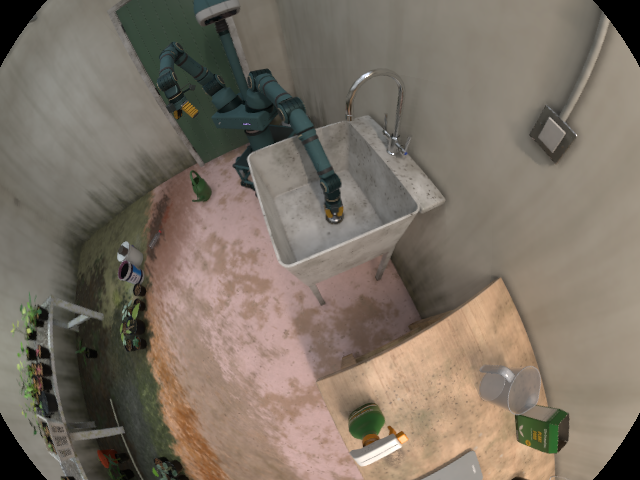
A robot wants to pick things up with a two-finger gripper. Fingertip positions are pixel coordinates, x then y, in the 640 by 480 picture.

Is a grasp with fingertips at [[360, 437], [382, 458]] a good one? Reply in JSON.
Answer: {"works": true}

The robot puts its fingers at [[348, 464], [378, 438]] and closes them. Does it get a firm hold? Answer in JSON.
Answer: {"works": false, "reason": "finger_hits_object"}

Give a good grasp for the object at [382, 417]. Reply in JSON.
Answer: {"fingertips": [[350, 439], [367, 467]]}

